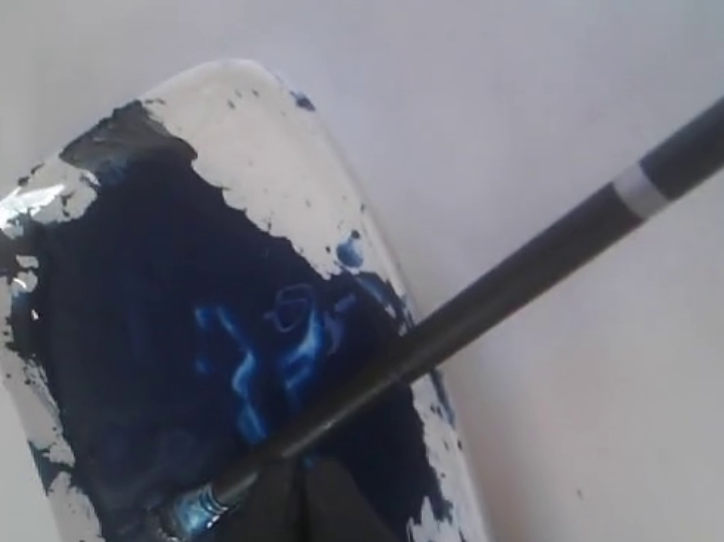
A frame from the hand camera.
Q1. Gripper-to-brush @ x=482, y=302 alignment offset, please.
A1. Right 1.8 inches / up 0.7 inches.

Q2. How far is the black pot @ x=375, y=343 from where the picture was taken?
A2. No black pot in this image.

